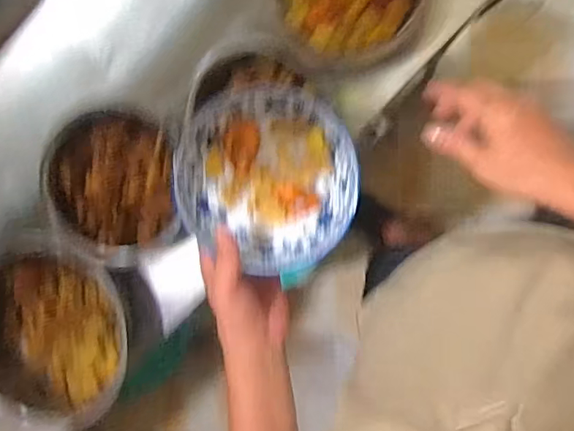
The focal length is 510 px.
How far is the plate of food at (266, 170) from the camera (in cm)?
49.5
